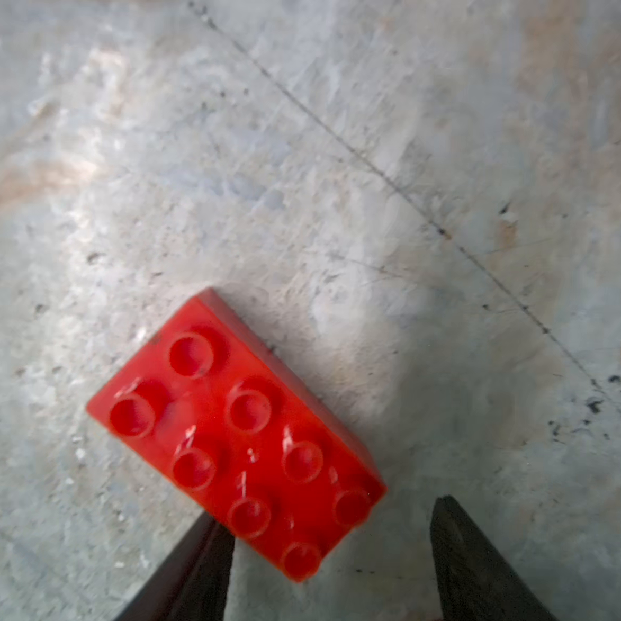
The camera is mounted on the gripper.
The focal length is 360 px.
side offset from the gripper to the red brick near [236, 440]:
Left: 2.0 cm.
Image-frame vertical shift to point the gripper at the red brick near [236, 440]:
Up.
